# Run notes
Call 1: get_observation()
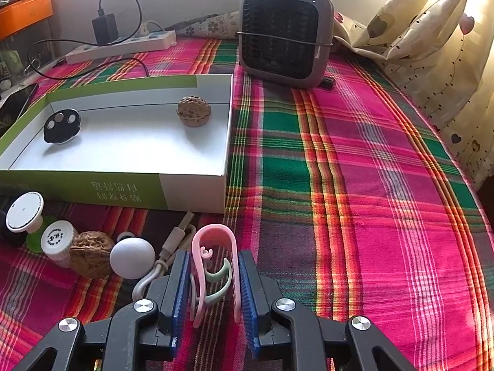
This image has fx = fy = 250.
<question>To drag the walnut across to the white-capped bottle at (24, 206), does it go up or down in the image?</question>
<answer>down</answer>
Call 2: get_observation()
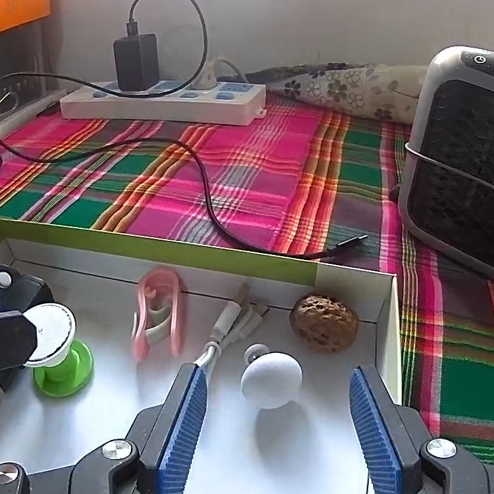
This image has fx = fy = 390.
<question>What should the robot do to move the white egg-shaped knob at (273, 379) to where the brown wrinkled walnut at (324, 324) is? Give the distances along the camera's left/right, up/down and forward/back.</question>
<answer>right: 0.022 meters, up: 0.020 meters, forward: 0.016 meters</answer>
